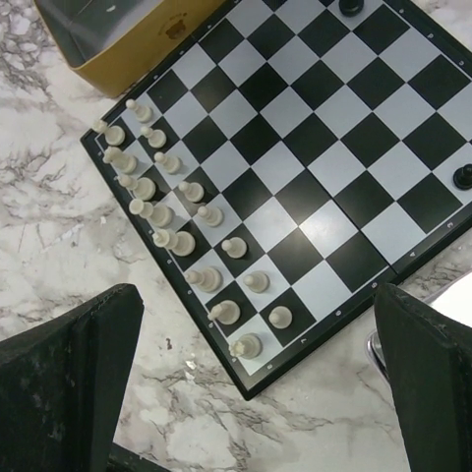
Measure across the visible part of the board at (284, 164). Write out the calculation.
Actual span ~ 28.2 cm
Edges: (158, 264), (449, 35)
Span in pixels = sqrt((449 - 158)**2 + (264 - 35)**2) = 370 px
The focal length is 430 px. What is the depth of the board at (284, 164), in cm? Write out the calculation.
Depth = focal length * actual span / span in pixels = 430 * 28.2 / 370 = 32.8 cm
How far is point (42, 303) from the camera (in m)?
0.40
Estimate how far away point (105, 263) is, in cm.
38.6
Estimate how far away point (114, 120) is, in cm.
38.8
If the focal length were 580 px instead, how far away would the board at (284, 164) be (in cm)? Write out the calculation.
Depth = focal length * actual span / span in pixels = 580 * 28.2 / 370 = 44.2 cm
